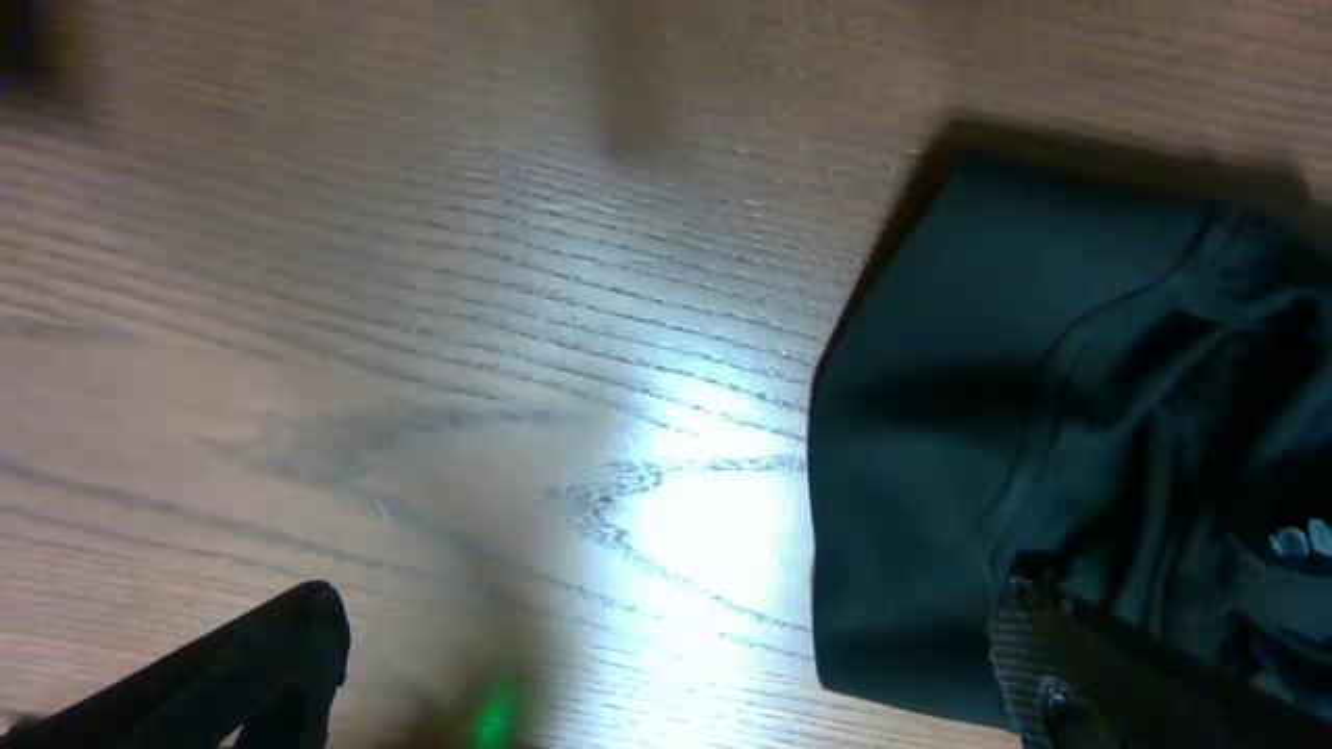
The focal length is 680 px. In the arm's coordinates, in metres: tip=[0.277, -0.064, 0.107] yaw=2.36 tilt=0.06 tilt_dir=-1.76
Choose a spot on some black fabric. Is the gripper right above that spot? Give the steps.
Black fabric: at (1074, 383)
Where the gripper would land: (680, 331)
Error right in the image ≈ 0.119 m
Error up in the image ≈ -0.012 m
Image right, in the arm's axes = (cos(yaw), sin(yaw)) = (cos(2.36), sin(2.36)) = (-0.710, 0.704)
Image up, in the arm's axes = (-sin(yaw), cos(yaw)) = (-0.704, -0.710)
Move = error right × image right + error up × image up = 0.119 × (-0.710, 0.704) + (-0.012) × (-0.704, -0.710) = (-0.076, 0.092) m
Goal = tip + move = (0.277, -0.064) + (-0.076, 0.092) = (0.201, 0.028) m
Distance to move = √((-0.076)² + 0.092²) = 0.119 m
Lined up (within 0.02 m)? 0.119 ≥ 0.02, so no
